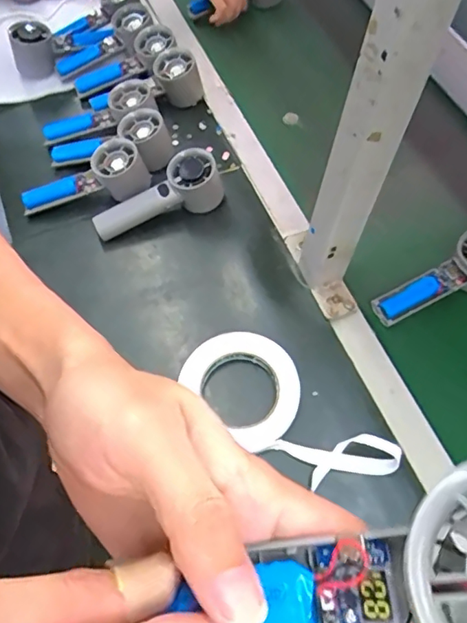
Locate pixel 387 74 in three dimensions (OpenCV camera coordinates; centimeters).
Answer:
(10.8, -16.7, 36.7)

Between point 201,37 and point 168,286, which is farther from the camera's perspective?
point 201,37

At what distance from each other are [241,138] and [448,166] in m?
0.276

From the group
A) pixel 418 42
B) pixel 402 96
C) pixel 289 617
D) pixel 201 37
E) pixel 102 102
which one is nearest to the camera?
pixel 289 617

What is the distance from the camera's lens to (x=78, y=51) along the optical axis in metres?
0.764

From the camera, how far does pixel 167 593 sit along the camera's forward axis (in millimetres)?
156

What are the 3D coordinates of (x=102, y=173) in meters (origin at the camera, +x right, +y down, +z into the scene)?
(-0.155, -0.164, 0.624)

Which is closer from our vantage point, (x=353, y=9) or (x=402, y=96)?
(x=402, y=96)

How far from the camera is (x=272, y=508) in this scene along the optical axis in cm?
16.6

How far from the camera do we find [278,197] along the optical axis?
2.182 feet

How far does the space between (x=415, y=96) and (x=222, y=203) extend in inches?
12.34

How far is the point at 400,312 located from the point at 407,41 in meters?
0.291

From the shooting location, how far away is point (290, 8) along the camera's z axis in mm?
924

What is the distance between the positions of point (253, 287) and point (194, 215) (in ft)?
0.389

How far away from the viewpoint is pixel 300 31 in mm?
872

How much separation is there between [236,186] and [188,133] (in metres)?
0.111

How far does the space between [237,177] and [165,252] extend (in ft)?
0.468

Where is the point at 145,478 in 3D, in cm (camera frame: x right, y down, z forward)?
(-2.6, 4.8, 15.4)

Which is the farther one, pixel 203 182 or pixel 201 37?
pixel 201 37

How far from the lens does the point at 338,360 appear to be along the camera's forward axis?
565 millimetres

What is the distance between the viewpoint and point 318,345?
57.5 centimetres

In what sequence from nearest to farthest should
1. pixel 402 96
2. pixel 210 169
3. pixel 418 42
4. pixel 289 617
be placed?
pixel 289 617 → pixel 418 42 → pixel 402 96 → pixel 210 169

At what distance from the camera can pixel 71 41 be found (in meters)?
0.759
